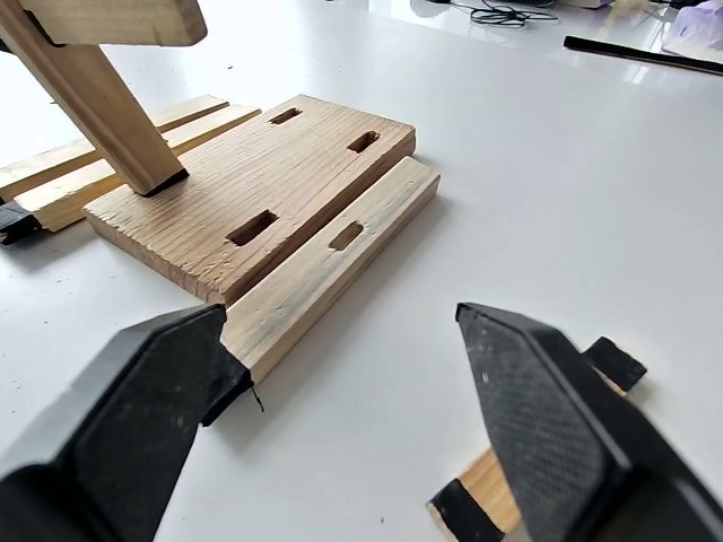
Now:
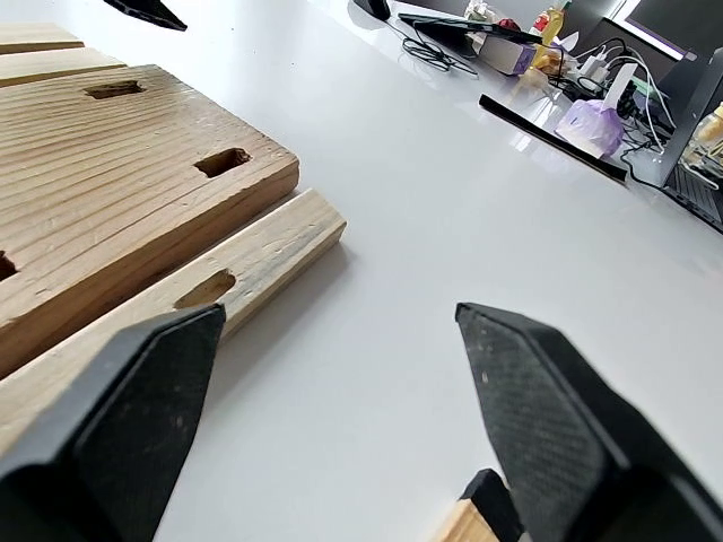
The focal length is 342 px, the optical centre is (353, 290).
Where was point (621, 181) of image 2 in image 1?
out of view
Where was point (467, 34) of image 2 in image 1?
out of view
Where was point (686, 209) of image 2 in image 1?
out of view
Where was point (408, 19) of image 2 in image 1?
out of view
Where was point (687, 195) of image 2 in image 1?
out of view
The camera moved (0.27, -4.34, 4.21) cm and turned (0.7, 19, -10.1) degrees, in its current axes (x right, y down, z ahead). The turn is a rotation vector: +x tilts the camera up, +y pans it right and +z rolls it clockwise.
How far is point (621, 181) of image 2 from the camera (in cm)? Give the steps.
In image 1: out of view, so can't triangulate
Estimated depth ≈ 55.3 cm
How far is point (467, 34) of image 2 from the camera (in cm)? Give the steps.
In image 1: out of view, so can't triangulate
Estimated depth ≈ 75.4 cm
